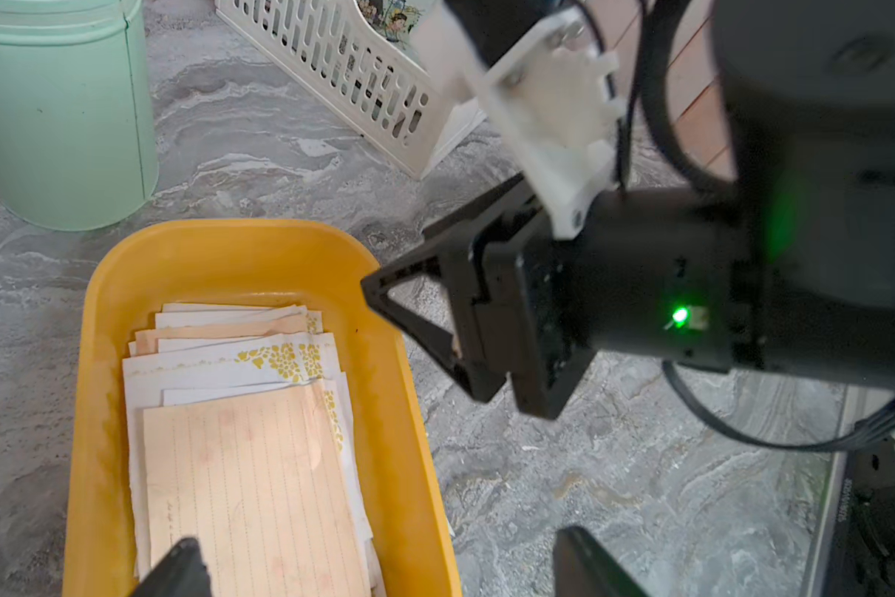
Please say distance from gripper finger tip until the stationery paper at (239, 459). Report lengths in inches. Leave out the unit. 7.9
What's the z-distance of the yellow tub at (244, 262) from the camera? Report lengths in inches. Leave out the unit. 11.9
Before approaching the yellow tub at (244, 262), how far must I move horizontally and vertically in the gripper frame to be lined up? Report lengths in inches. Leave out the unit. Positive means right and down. (-3.3, 1.8)
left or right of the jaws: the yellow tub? left
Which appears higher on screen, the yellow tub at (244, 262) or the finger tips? the yellow tub at (244, 262)
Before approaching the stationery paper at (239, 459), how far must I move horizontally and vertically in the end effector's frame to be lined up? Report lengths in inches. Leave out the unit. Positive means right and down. (-3.1, 4.8)
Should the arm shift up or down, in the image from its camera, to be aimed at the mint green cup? up
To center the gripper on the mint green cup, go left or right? left
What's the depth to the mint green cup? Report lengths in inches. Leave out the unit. 9.1
